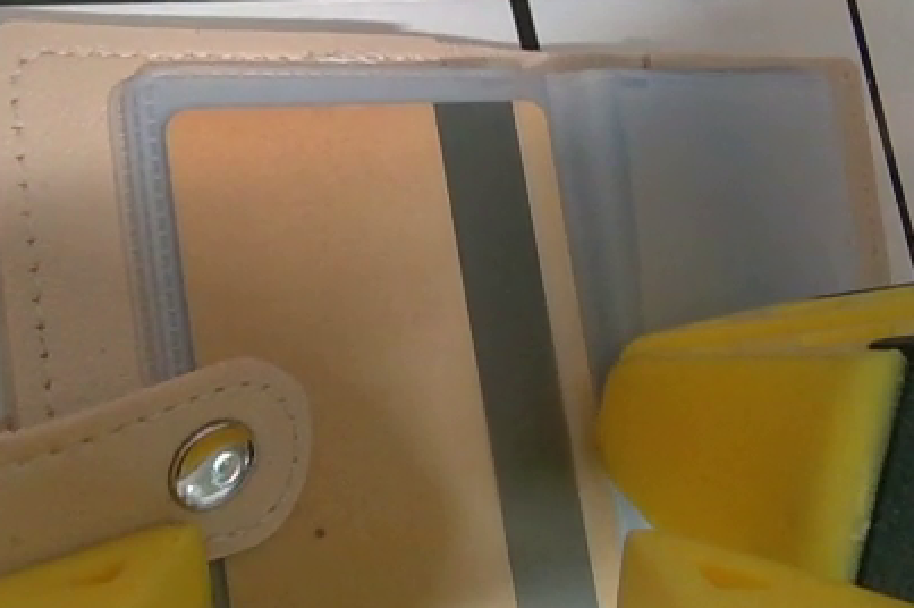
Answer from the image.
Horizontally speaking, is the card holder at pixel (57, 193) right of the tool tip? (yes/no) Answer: No.
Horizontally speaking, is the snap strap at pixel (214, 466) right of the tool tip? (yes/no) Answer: No.
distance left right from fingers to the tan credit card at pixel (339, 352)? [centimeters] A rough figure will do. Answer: Left 1 cm.
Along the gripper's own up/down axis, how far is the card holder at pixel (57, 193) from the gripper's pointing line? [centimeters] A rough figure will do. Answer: Up 3 cm.
